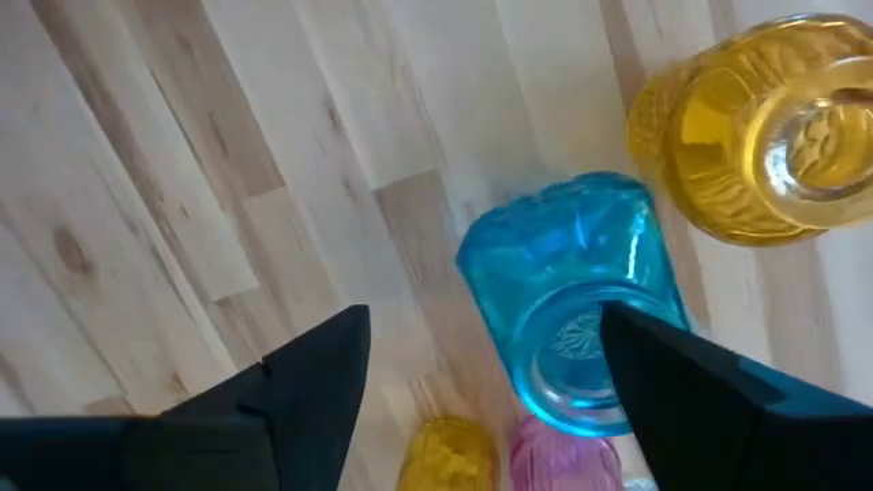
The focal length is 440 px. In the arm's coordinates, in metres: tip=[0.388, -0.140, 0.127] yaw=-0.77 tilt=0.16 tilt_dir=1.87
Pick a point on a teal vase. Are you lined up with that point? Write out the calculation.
Teal vase: pixel (573, 321)
Going straight down, the gripper lands at: (492, 280)
Offset right in the image ~ 0.023 m
Offset up in the image ~ -0.005 m
Image right, in the arm's axes = (cos(yaw), sin(yaw)) = (cos(-0.77), sin(-0.77)) = (0.718, -0.696)
Image up, in the arm's axes = (-sin(yaw), cos(yaw)) = (0.696, 0.718)
Move = offset right * image right + offset up * image up = 0.023 * (0.718, -0.696) + (-0.005) * (0.696, 0.718) = (0.013, -0.020) m
New position = tip + move = (0.388, -0.140) + (0.013, -0.020) = (0.401, -0.160) m
Length of the move = sqrt(0.013**2 + (-0.020)**2) = 0.024 m
Lined up (within 0.02 m)? 0.024 >= 0.02, so no
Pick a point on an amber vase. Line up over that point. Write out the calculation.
Amber vase: pixel (764, 130)
Going straight down, the gripper lands at: (492, 280)
Offset right in the image ~ 0.074 m
Offset up in the image ~ 0.046 m
Image right, in the arm's axes = (cos(yaw), sin(yaw)) = (cos(-0.77), sin(-0.77)) = (0.718, -0.696)
Image up, in the arm's axes = (-sin(yaw), cos(yaw)) = (0.696, 0.718)
Move = offset right * image right + offset up * image up = 0.074 * (0.718, -0.696) + 0.046 * (0.696, 0.718) = (0.085, -0.018) m
New position = tip + move = (0.388, -0.140) + (0.085, -0.018) = (0.473, -0.158) m
Length of the move = sqrt(0.085**2 + (-0.018)**2) = 0.087 m
Lined up before the move (within 0.02 m)? 0.087 >= 0.02, so no
